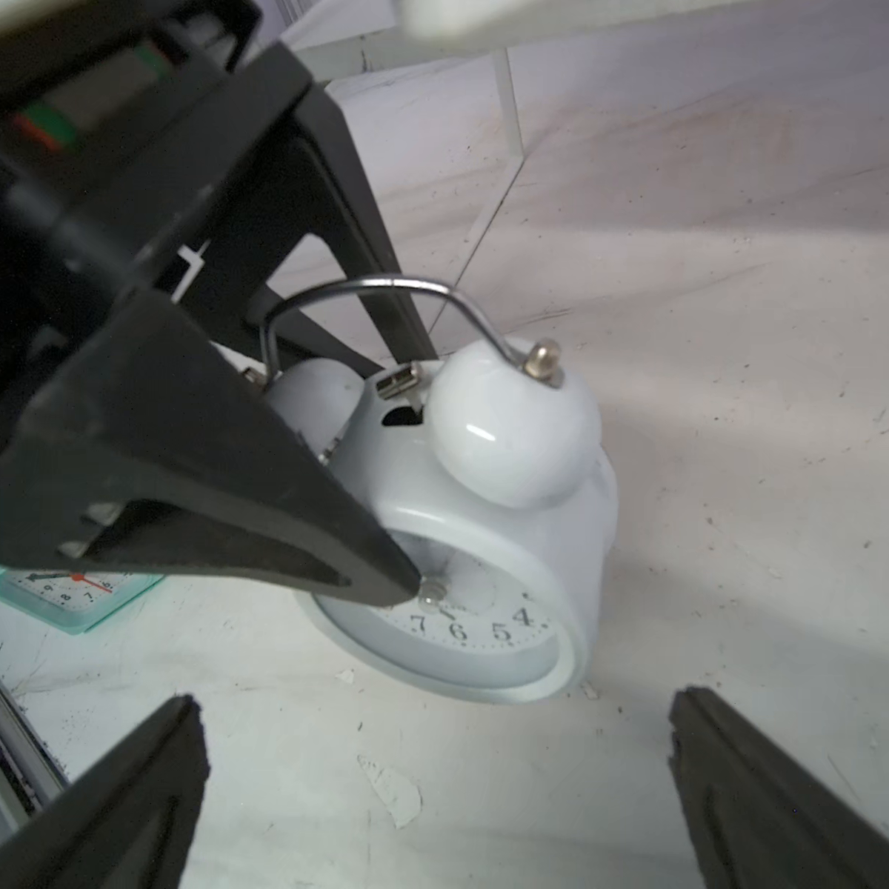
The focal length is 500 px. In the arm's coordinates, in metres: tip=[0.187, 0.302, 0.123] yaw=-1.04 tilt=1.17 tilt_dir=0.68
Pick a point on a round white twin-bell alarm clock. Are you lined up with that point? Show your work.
Round white twin-bell alarm clock: pixel (459, 442)
Spot straight below the gripper: (537, 788)
Error right in the image ≈ 0.014 m (as if seen from straight overhead; perspective puts the point's pixel left of the landing spot)
Error up in the image ≈ 0.037 m
Image right, in the arm's axes = (cos(yaw), sin(yaw)) = (cos(-1.04), sin(-1.04)) = (0.506, -0.862)
Image up, in the arm's axes = (-sin(yaw), cos(yaw)) = (0.862, 0.506)
Move = error right * image right + error up * image up = 0.014 * (0.506, -0.862) + 0.037 * (0.862, 0.506) = (0.039, 0.007) m
New position = tip + move = (0.187, 0.302) + (0.039, 0.007) = (0.226, 0.309) m
Length of the move = sqrt(0.039^2 + 0.007^2) = 0.040 m
Lined up (within 0.02 m)? 0.040 >= 0.02, so no
